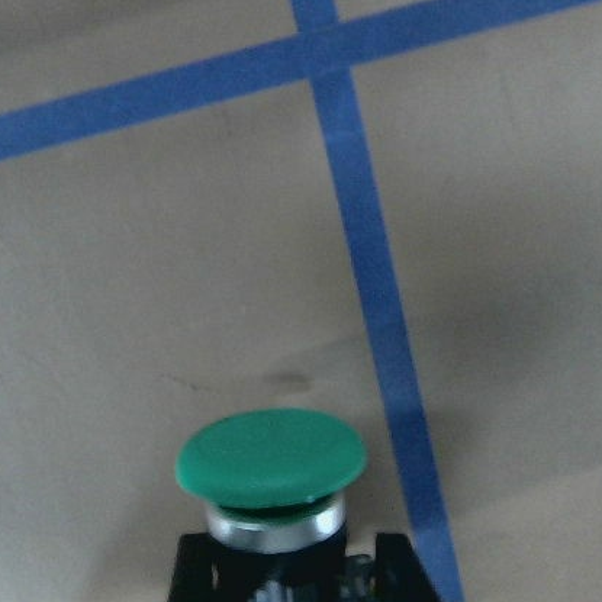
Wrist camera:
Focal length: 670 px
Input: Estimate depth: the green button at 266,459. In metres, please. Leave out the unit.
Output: 0.151
